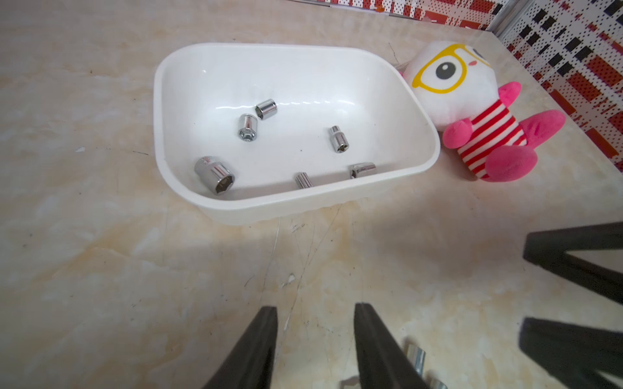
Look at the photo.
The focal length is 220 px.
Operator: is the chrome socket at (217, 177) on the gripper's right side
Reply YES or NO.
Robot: NO.
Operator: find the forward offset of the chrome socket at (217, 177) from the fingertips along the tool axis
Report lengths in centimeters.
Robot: 11.5 cm.
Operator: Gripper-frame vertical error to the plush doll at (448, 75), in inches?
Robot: Up: 3.4 in.
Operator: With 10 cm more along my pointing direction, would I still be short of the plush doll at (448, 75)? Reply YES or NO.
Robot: YES.
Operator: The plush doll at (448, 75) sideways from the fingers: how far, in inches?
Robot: Right: 6.4 in.
